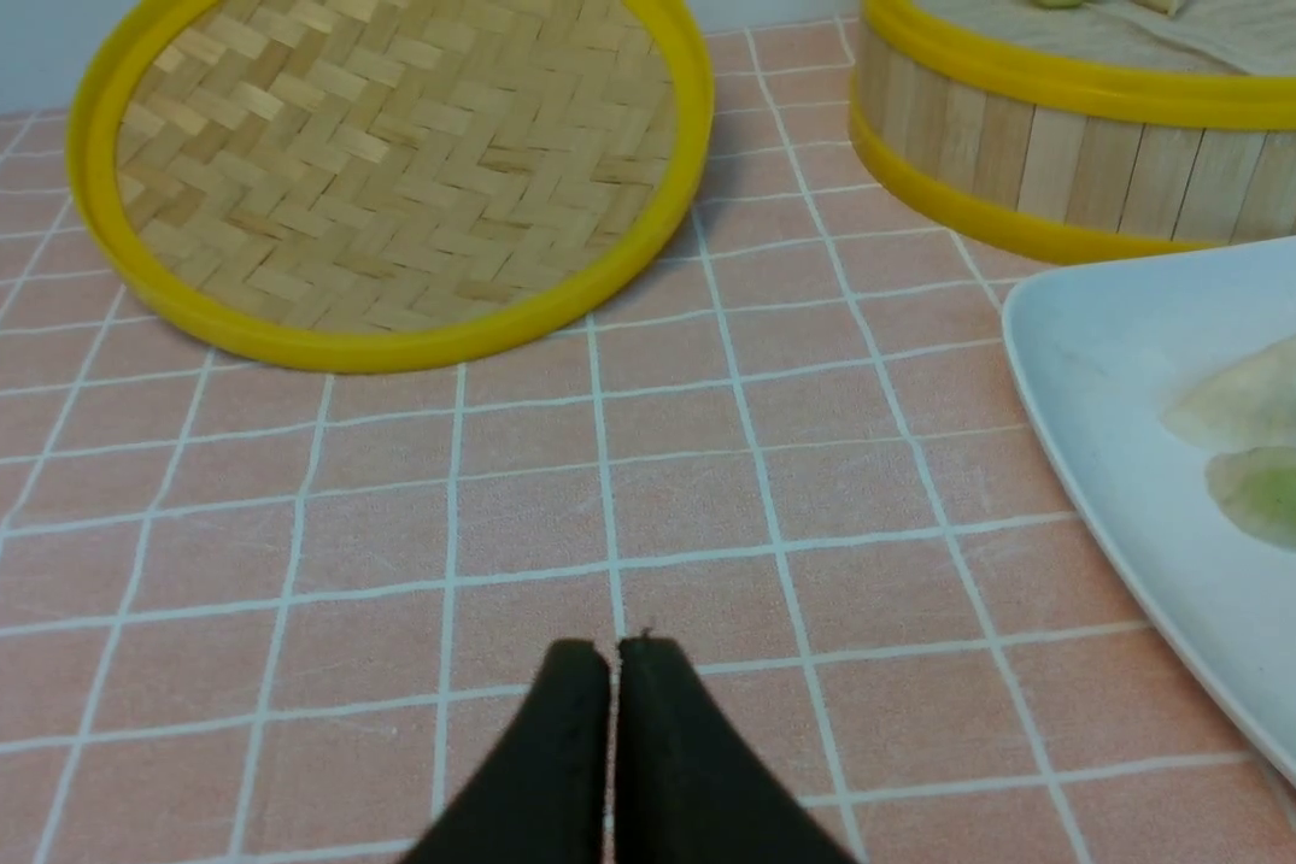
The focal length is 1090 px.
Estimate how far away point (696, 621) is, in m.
0.30
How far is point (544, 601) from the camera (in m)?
0.30
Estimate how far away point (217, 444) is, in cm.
37.0
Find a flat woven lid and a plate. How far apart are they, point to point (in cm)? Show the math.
Flat woven lid: at (392, 169), depth ≈ 46.3 cm
Plate: at (1115, 397), depth ≈ 33.5 cm
Gap across the image ≈ 26.6 cm
Depth gap = 46.3 − 33.5 = 12.8 cm
Total distance = √(gap across the image² + depth gap²) = √(26.6² + 12.8²) = 29.5 cm
